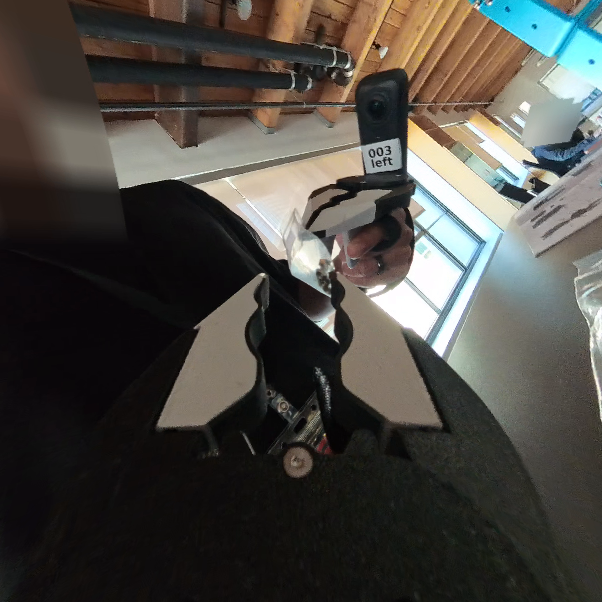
| the spot at pixel (549, 238) camera range | 13.2 in. |
| straight-line distance the spot at pixel (357, 139) to the spot at pixel (43, 286) | 171.3 in. |
| camera range to the spot at pixel (299, 140) | 117.4 in. |
| camera-to-spot at pixel (43, 286) distance | 8.1 in. |
| proximity winner the spot at pixel (357, 139) vs the spot at pixel (520, 268) | The spot at pixel (520, 268). |
| distance camera to the spot at pixel (559, 351) | 6.8 in. |
